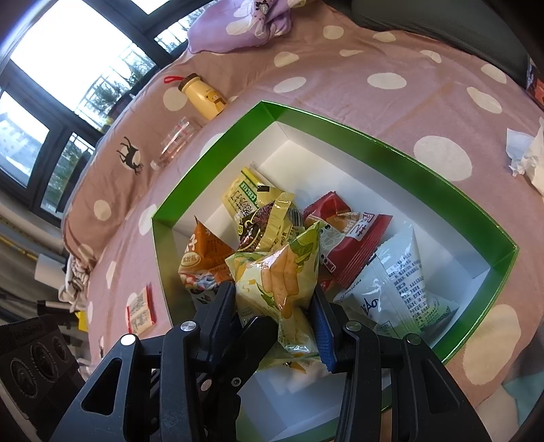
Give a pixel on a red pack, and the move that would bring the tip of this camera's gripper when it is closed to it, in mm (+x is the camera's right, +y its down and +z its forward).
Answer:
(357,235), offset (62, -34, 14)

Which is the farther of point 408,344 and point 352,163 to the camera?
point 352,163

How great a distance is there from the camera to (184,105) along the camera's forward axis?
0.435 meters

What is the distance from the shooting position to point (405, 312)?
0.288ft

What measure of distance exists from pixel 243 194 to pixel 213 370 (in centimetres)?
19.1

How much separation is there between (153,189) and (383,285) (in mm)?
494

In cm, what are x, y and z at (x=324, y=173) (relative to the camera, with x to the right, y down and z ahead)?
(5.6, -6.2, 21.0)

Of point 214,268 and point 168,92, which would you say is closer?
point 214,268

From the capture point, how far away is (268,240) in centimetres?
12.8

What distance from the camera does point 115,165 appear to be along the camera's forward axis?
45.0cm

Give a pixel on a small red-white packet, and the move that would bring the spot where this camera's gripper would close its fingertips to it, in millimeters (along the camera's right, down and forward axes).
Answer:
(141,309), offset (-208, 88, 144)

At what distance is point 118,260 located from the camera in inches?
15.77

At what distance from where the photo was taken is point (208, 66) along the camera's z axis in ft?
1.262

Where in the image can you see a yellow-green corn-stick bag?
[275,282]

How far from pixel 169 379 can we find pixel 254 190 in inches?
7.78

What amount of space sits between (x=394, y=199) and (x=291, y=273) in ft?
0.377

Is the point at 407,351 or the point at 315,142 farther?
the point at 315,142

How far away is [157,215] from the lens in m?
0.232

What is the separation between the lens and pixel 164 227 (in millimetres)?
241

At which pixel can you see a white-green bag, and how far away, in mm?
(398, 282), 98 mm

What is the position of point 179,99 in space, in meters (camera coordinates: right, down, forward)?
(-0.234, -0.341, 0.424)
